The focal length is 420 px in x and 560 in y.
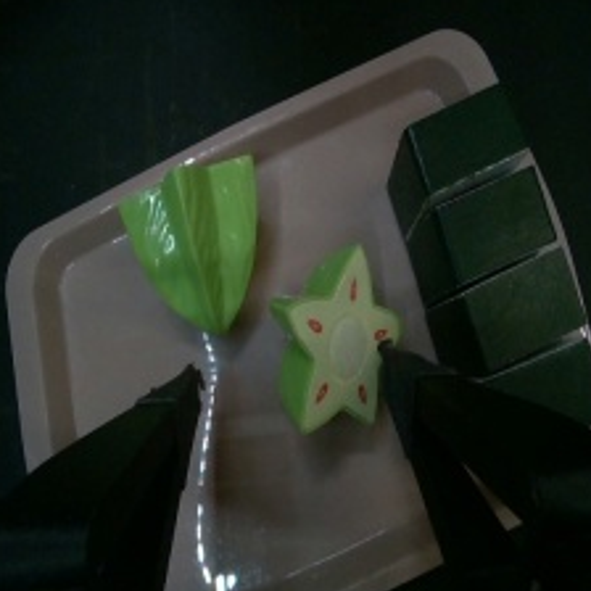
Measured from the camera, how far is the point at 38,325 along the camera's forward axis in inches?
6.42

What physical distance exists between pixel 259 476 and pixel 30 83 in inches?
6.65

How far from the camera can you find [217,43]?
0.609 ft

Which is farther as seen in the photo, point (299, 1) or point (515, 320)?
point (299, 1)

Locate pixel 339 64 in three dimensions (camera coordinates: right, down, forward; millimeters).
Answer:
(19, -76, 183)

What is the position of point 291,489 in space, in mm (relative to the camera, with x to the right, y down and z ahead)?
(-2, 58, 164)

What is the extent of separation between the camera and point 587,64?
0.179 m

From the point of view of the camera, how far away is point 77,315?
17.4 cm

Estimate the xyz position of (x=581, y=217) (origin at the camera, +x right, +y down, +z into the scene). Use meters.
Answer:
(0.117, -0.024, 0.172)

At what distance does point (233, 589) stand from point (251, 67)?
0.543 ft

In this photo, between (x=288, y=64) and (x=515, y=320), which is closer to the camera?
(x=515, y=320)

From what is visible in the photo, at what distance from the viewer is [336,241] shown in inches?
6.83

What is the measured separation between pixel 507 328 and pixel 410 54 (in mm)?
93

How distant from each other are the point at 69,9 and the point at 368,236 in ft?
0.520

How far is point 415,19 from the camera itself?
18.4 cm

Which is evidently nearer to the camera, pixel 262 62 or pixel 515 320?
pixel 515 320

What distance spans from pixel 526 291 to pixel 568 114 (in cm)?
8.3

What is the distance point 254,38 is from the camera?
185mm

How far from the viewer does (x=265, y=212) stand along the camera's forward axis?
0.176 metres

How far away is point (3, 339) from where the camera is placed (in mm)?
176

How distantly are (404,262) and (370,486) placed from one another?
0.069m
